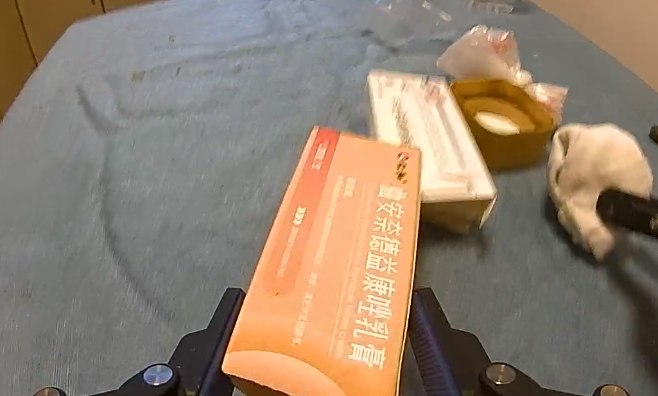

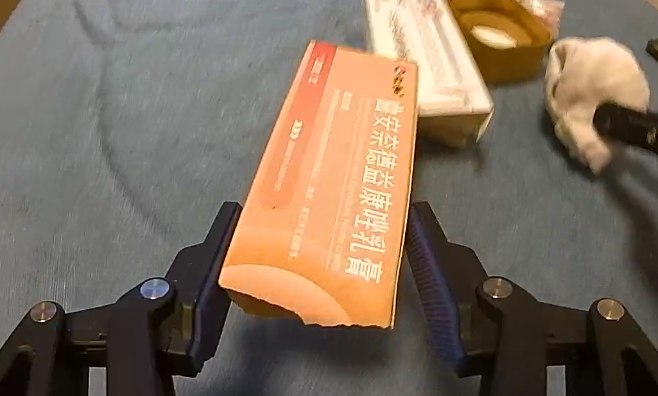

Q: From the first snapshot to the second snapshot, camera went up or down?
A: Down
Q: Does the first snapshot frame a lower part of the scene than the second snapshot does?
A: No
